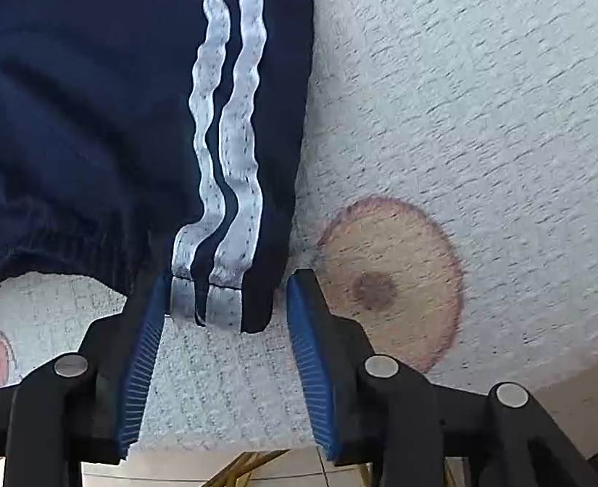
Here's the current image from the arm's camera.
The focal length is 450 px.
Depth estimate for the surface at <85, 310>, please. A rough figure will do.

0.14 metres, roughly.

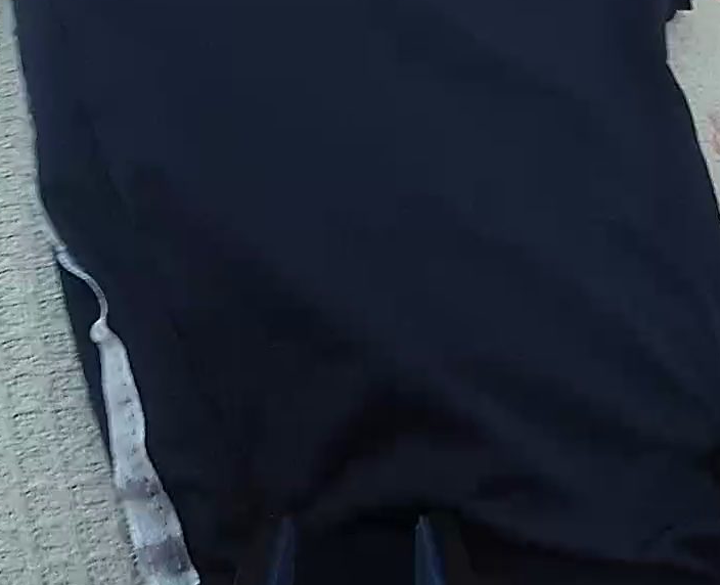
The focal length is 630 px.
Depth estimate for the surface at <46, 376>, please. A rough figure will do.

0.12 metres, roughly.

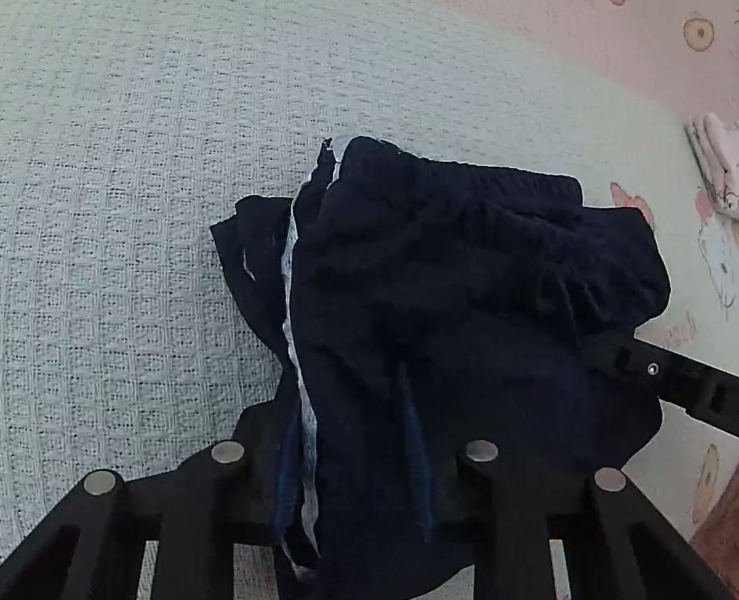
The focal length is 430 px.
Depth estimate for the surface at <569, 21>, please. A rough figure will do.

0.29 metres, roughly.

